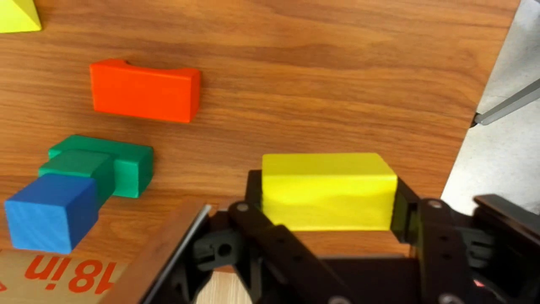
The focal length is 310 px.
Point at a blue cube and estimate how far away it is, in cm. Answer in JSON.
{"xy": [51, 209], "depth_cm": 15.6}
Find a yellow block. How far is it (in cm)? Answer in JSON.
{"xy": [329, 191], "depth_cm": 14.1}
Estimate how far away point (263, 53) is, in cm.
20.5
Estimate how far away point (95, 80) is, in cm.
18.6
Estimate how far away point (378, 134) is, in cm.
22.7
